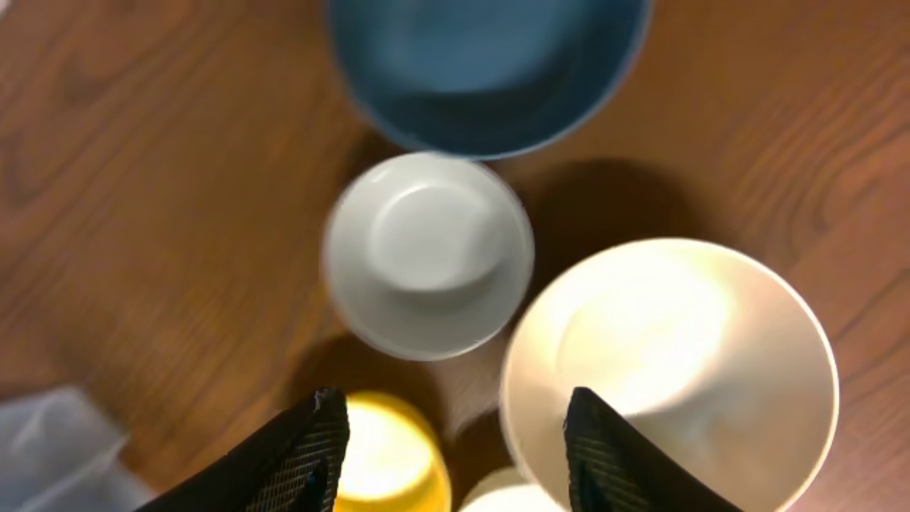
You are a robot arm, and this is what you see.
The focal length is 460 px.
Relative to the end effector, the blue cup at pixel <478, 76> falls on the right.
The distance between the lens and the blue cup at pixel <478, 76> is 29.8 centimeters.
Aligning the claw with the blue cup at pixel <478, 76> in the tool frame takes 1.6 centimeters right and 5.2 centimeters up.
